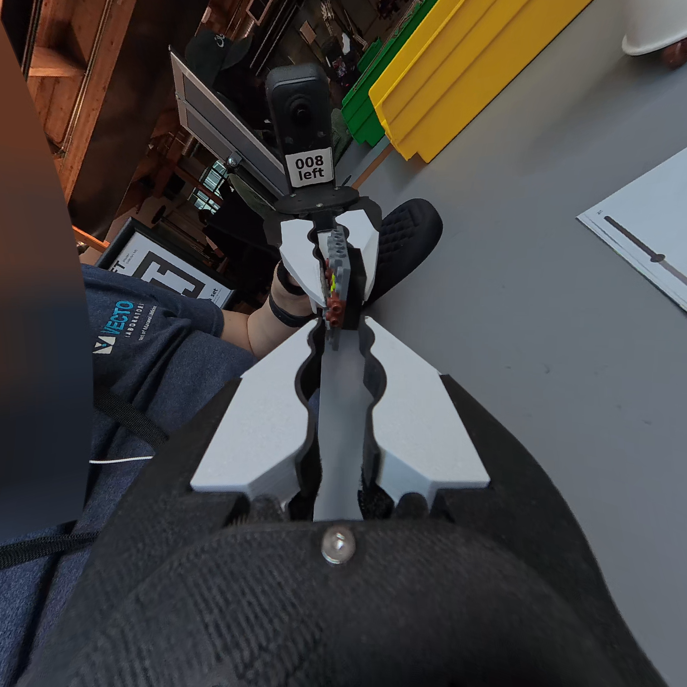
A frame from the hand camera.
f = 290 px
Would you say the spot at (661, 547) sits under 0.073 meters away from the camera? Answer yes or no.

No.

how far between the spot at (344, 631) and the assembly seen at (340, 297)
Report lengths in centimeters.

About 11 centimeters apart.

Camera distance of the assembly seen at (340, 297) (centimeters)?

Maybe 13 centimeters.

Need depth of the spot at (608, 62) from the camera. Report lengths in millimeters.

I'd say 242 millimeters.

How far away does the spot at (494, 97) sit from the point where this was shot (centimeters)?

The camera is 36 centimeters from the spot at (494, 97).

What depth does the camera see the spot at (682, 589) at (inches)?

Looks like 4 inches.

